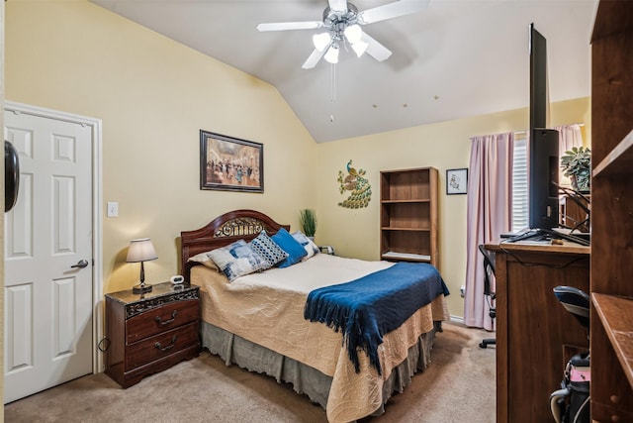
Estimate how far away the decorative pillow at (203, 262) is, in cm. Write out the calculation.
Endpoints: (188, 261), (219, 270)
True size ~ 33.2 cm
Apparent size = sqrt((219 - 188)**2 + (270 - 261)**2) = 32 px
Focal length ~ 310 px
Distance from the camera = focal length * true size / apparent size = 310 * 33.2 / 32 = 321.6 cm
